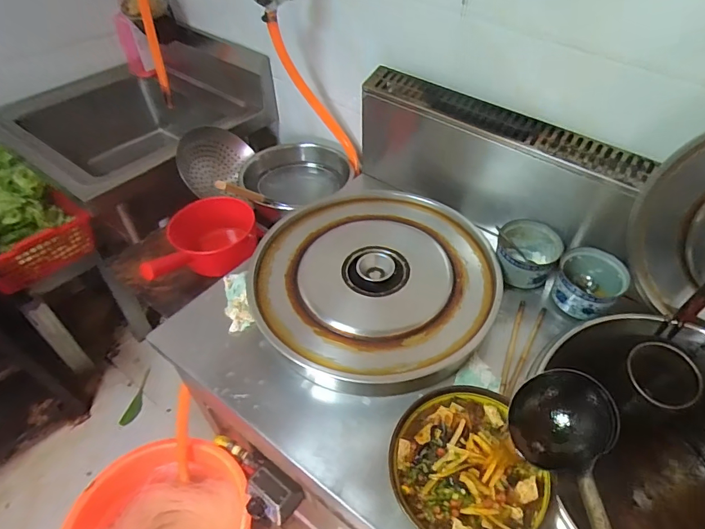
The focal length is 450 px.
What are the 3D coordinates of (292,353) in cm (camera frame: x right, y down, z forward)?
(-9.7, 14.6, 75.0)

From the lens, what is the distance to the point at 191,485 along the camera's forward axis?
120.5 centimetres

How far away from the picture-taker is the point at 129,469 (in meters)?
1.13

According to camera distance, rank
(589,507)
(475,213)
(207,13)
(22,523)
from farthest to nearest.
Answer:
(207,13), (22,523), (475,213), (589,507)

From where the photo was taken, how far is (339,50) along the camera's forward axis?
118.0 cm

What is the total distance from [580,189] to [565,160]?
15.0cm

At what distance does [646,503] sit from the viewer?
2.674 ft

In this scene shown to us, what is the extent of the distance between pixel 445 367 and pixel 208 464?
2.643 ft

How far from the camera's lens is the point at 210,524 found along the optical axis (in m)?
1.12

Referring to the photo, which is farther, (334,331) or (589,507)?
(334,331)

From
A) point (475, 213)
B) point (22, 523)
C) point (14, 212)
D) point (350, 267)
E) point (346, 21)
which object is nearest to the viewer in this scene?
point (350, 267)

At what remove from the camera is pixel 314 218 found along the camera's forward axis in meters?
0.95

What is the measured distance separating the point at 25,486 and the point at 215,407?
82.4 centimetres

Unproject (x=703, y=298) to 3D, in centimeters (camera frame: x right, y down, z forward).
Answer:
(54.7, 5.3, 65.4)

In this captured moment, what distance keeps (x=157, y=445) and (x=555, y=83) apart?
1245mm

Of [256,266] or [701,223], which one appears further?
[256,266]

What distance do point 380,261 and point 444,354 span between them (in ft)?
0.73

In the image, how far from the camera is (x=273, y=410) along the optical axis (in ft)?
2.50

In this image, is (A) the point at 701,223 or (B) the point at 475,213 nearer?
(A) the point at 701,223

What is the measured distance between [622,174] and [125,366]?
5.680 ft

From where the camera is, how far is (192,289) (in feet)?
3.61

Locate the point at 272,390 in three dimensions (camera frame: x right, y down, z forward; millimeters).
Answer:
(-135, 215, 775)

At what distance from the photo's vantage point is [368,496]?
623mm
